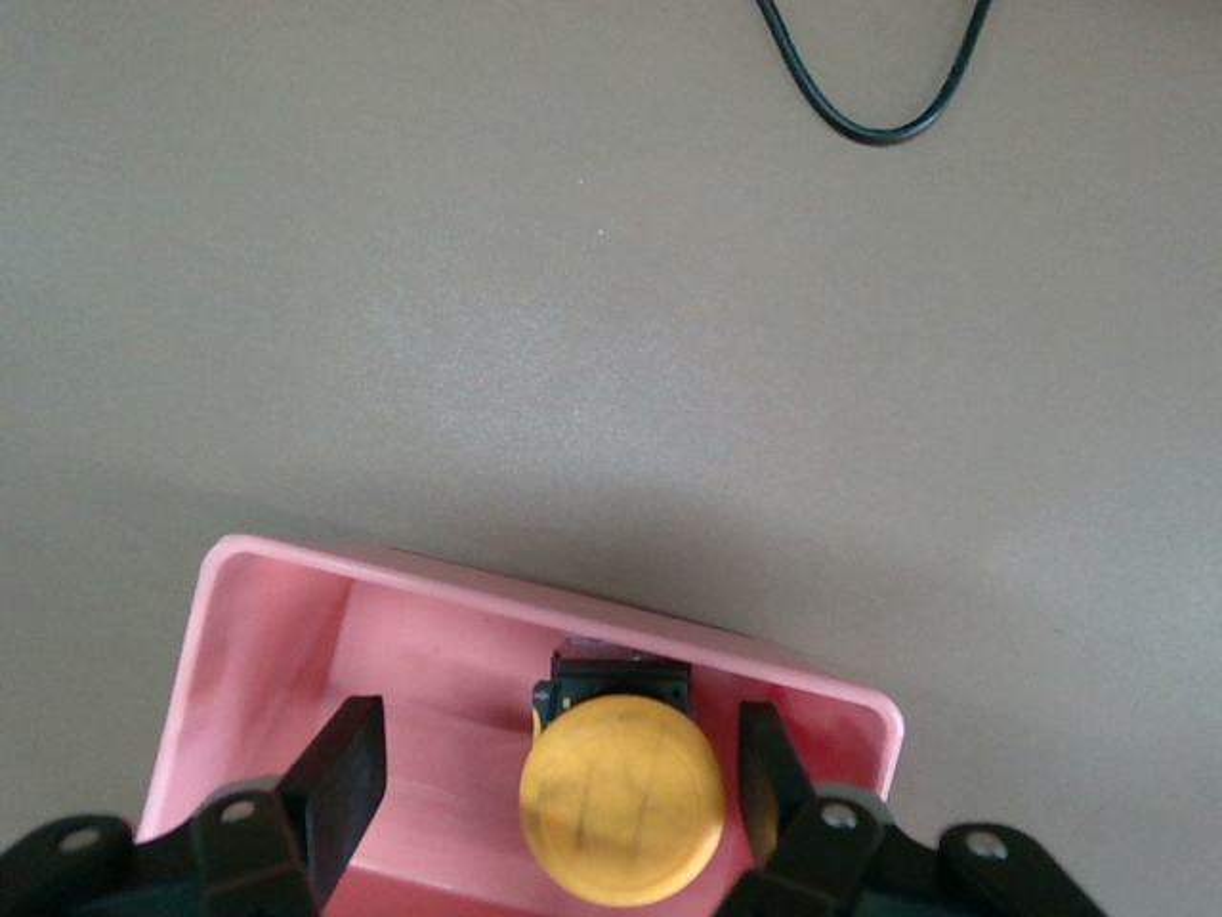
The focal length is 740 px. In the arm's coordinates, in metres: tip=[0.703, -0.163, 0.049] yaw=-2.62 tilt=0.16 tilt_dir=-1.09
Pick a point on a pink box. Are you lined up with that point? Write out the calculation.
Pink box: at (298, 629)
Where the gripper would land: (567, 730)
Gap right in the picture ≈ -0.069 m
Gap up in the picture ≈ 0.019 m
Picture right, in the arm's axes = (cos(yaw), sin(yaw)) = (cos(-2.62), sin(-2.62)) = (-0.867, -0.498)
Picture up, in the arm's axes = (-sin(yaw), cos(yaw)) = (0.498, -0.867)
Move = gap right · picture right + gap up · picture up = -0.069 · (-0.867, -0.498) + 0.019 · (0.498, -0.867) = (0.069, 0.018) m
Goal = tip + move = (0.703, -0.163) + (0.069, 0.018) = (0.772, -0.145) m
Length of the move = √(0.069² + 0.018²) = 0.071 m
Lined up (within 0.02 m)? 0.071 ≥ 0.02, so no
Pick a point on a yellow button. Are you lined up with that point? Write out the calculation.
Yellow button: at (621, 793)
Where the gripper would land: (567, 730)
Gap right in the picture ≈ 0.011 m
Gap up in the picture ≈ -0.004 m
Picture right, in the arm's axes = (cos(yaw), sin(yaw)) = (cos(-2.62), sin(-2.62)) = (-0.867, -0.498)
Picture up, in the arm's axes = (-sin(yaw), cos(yaw)) = (0.498, -0.867)
Move = gap right · picture right + gap up · picture up = 0.011 · (-0.867, -0.498) + (-0.004) · (0.498, -0.867) = (-0.012, -0.002) m
Goal = tip + move = (0.703, -0.163) + (-0.012, -0.002) = (0.691, -0.165) m
Length of the move = √((-0.012)² + (-0.002)²) = 0.012 m
Lined up (within 0.02 m)? 0.012 < 0.02, so yes
